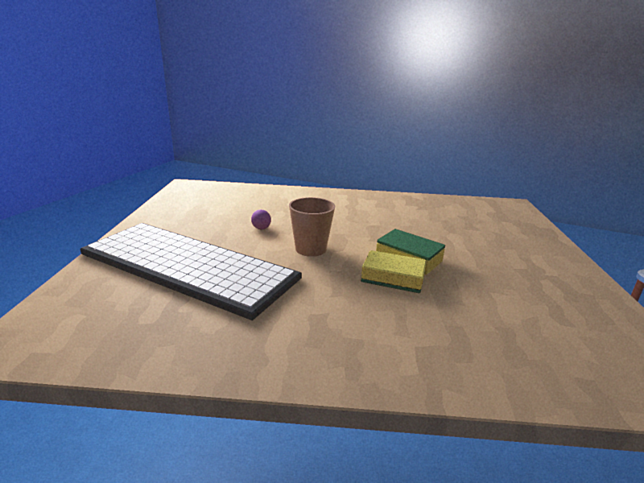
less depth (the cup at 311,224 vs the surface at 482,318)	The surface at 482,318.
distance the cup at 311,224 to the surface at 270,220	0.146 metres.
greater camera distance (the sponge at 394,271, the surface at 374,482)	The surface at 374,482.
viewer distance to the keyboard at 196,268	0.652 metres.
